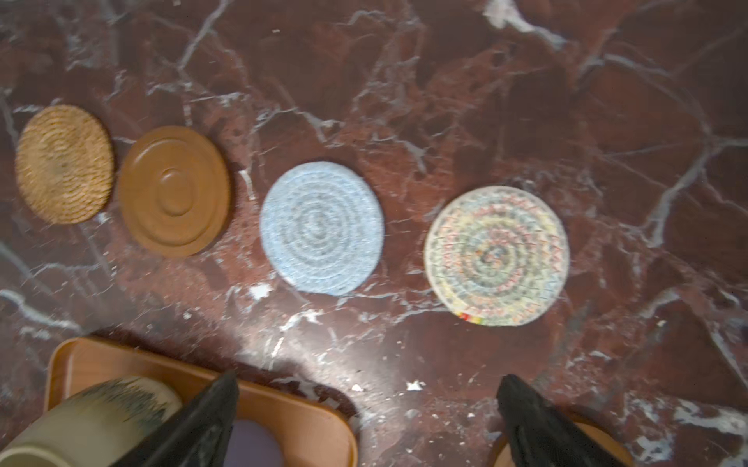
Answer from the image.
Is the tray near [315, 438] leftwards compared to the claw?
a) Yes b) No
a
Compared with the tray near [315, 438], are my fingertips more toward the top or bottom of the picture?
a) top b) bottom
a
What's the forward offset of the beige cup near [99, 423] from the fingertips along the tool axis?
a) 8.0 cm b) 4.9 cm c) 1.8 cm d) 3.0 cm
b
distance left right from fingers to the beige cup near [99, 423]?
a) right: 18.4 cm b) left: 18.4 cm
b
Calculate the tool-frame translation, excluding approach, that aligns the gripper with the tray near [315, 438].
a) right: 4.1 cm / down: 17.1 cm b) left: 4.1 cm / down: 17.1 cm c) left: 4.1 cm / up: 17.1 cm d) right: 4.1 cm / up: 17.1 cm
b
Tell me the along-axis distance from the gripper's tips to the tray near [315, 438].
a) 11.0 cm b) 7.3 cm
b
